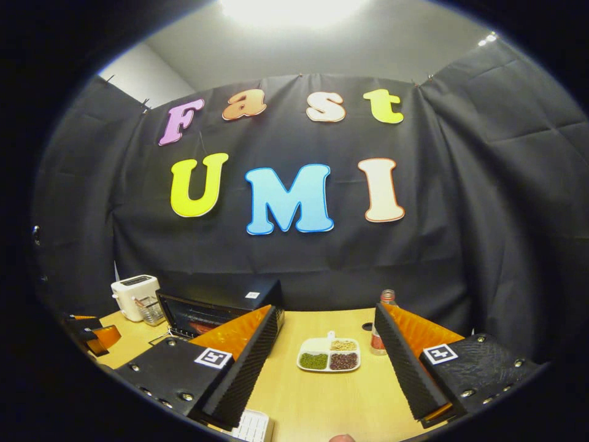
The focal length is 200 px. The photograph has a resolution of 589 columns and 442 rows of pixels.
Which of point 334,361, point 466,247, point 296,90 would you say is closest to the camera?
point 334,361

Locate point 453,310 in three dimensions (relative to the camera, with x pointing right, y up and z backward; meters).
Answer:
(0.669, -0.443, -0.557)

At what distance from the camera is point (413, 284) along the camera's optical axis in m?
0.651

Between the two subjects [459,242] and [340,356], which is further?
[459,242]

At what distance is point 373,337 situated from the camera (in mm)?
369

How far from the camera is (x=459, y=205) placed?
0.598 metres

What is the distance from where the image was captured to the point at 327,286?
0.707 m

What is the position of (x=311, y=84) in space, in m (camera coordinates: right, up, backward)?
(0.058, 0.806, -0.793)

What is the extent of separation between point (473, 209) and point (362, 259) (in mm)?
506

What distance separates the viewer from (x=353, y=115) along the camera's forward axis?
750mm

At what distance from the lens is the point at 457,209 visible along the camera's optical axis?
616mm

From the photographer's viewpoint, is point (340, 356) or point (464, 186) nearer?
point (340, 356)

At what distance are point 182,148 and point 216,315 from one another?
886mm

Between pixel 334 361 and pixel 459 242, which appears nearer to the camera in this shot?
pixel 334 361

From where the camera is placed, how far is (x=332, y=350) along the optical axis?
394mm

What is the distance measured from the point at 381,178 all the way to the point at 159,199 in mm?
1046

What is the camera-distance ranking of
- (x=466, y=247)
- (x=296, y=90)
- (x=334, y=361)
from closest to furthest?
(x=334, y=361)
(x=466, y=247)
(x=296, y=90)

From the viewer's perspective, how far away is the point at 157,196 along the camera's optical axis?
0.835 m

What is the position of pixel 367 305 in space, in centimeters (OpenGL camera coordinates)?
(28.0, -38.0, -67.3)

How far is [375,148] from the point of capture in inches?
28.51

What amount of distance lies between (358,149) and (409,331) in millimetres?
793

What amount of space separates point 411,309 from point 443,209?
1.645 feet

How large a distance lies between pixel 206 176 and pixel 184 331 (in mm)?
699
